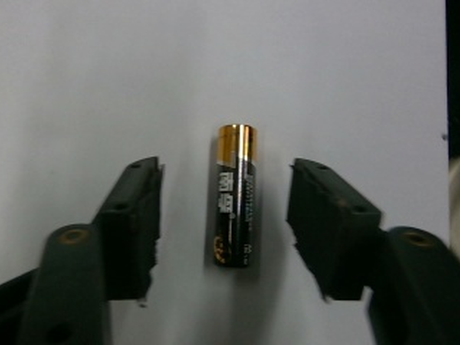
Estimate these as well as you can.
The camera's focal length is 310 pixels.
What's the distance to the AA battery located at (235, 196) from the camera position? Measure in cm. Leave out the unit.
10.6
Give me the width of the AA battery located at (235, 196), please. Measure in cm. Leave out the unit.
1.2
